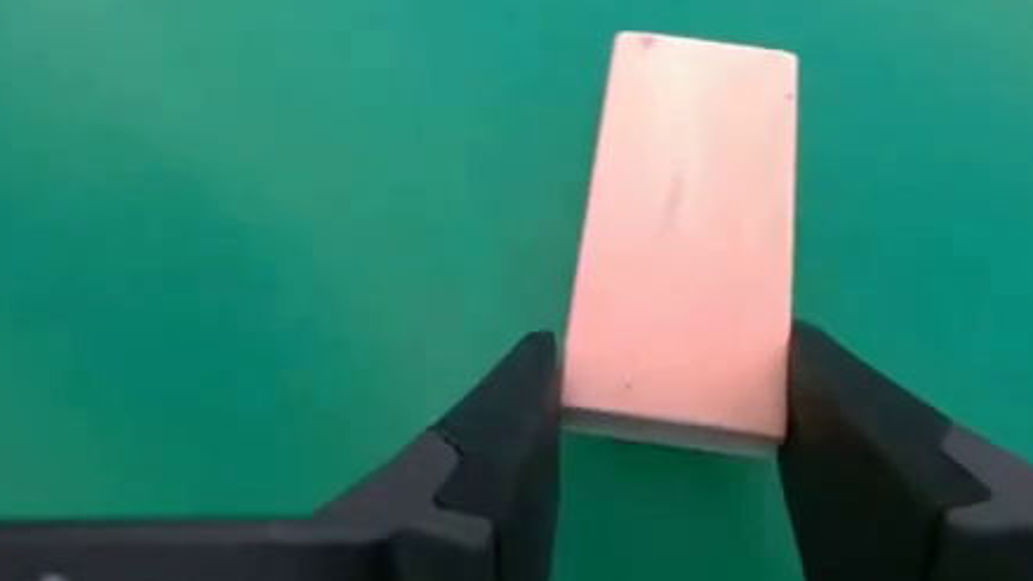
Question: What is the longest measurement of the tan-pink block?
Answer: I make the tan-pink block about 0.060 m.

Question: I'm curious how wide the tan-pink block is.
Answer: Approximately 0.029 m.

